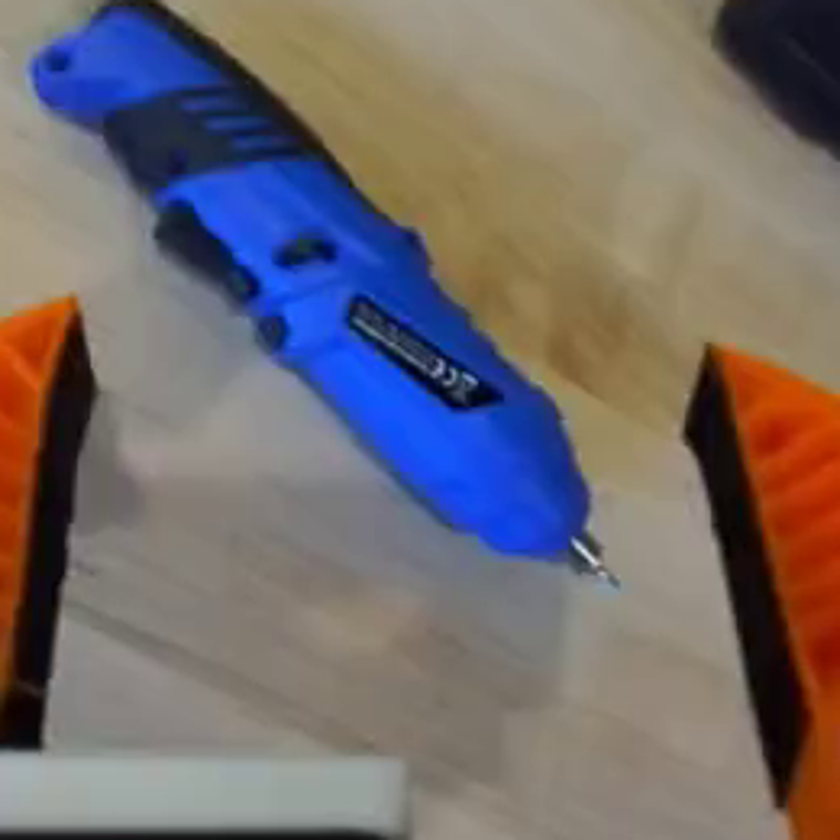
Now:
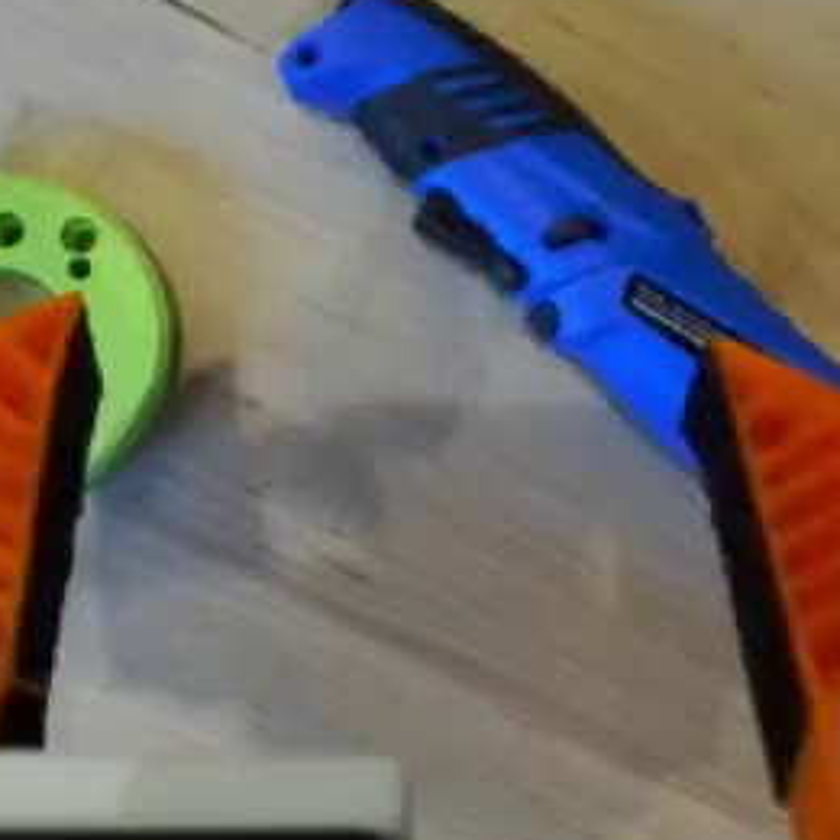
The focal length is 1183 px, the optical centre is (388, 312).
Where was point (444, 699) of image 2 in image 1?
[160, 688]
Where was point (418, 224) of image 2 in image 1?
[159, 232]
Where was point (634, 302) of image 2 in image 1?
[355, 319]
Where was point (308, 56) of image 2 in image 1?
[61, 62]
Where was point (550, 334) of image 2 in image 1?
[279, 345]
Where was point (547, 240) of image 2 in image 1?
[280, 257]
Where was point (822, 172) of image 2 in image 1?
[523, 214]
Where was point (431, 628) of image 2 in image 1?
[151, 619]
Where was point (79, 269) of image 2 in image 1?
out of view
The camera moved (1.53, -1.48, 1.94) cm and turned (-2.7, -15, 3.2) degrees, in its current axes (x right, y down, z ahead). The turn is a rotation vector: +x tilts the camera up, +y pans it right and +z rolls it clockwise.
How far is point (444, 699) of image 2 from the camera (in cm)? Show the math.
Same point in image 1: (160, 688)
Lens distortion: small
With the camera's turn undone = (160, 688) rotated by (2.7, 15, -3.2) degrees = (493, 626)
Shift in y = 626 − 699 = -73 px
Pixels from centre = 626 − 312 = 314 px
Depth = (focal length × move down − pixels from centre × move ahead) / shift = (1183 × (-1.48) − 314 × 1.94) / (-73) = (-1750.84 − 609.16) / (-73) = -2360 / (-73) = 32.3 cm
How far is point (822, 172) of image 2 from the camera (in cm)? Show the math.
Same point in image 1: (523, 214)
Lens distortion: small
With the camera's turn undone = (523, 214) rotated by (2.7, 15, -3.2) degrees = (848, 132)
Shift in y = 132 − 172 = -40 px
Pixels from centre = 132 − 312 = -180 px
Depth = (focal length × move down − pixels from centre × move ahead) / shift = (1183 × (-1.48) − (-180) × 1.94) / (-40) = (-1750.84 − (-349.2)) / (-40) = -1401.64 / (-40) = 35.0 cm
